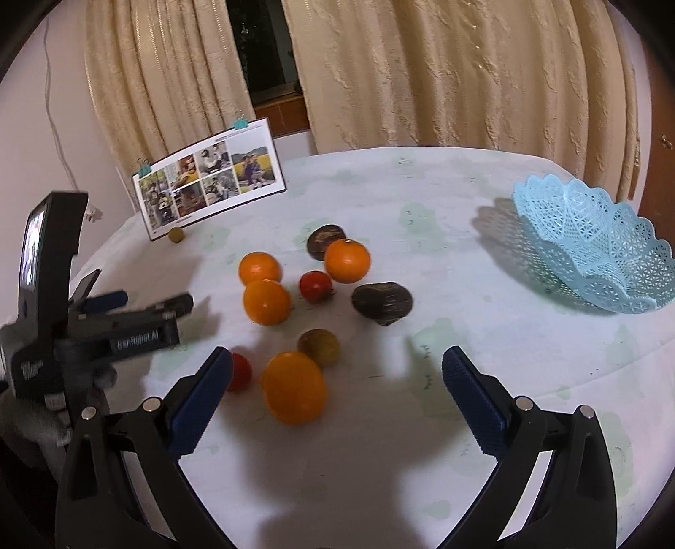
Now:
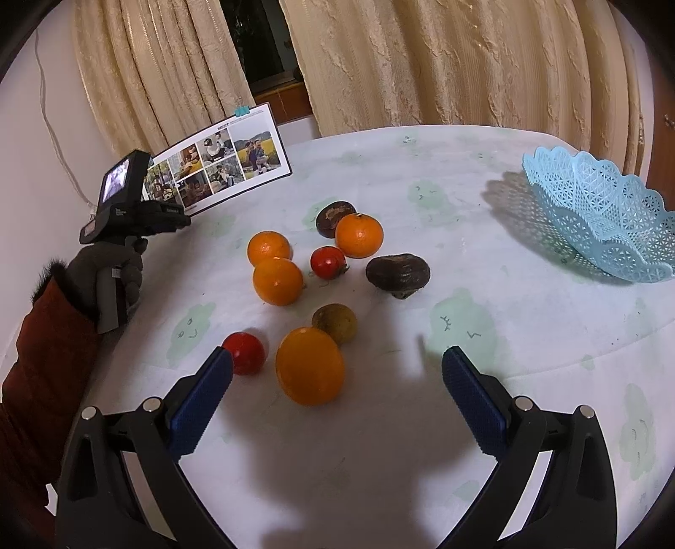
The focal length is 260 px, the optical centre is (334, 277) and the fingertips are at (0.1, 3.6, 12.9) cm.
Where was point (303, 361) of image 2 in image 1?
[287, 382]
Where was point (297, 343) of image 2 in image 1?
[282, 365]
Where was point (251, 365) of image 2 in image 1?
[238, 383]
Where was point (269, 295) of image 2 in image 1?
[258, 316]
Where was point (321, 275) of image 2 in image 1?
[308, 299]
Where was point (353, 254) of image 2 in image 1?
[340, 279]
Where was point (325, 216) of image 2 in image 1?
[315, 238]
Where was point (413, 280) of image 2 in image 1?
[396, 310]
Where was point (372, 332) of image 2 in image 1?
[354, 357]
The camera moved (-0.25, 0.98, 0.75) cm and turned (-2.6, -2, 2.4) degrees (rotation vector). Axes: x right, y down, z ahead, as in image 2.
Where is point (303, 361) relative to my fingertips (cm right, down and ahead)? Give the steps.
Match in image 1: (287, 382)
Lens distortion: too large to triangulate
Estimated depth ≈ 12.5 cm
Right of the camera ≈ -1.6 cm
Down from the camera ≈ 4.2 cm
From the fingertips = (right, down, depth) - fingertips = (-1.6, 4.2, 12.5) - (0.1, 3.6, 12.9) = (-1.7, 0.6, -0.4) cm
Would the fingertips close on that exact spot? yes
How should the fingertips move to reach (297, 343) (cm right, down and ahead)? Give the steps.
Match in image 1: (282, 365)
Lens distortion: too large to triangulate
Estimated depth ≈ 13.1 cm
Right of the camera ≈ -1.9 cm
Down from the camera ≈ 3.5 cm
From the fingertips = (right, down, depth) - fingertips = (-1.9, 3.5, 13.1) - (0.1, 3.6, 12.9) = (-2.0, -0.1, 0.2) cm
Would the fingertips close on that exact spot? maybe
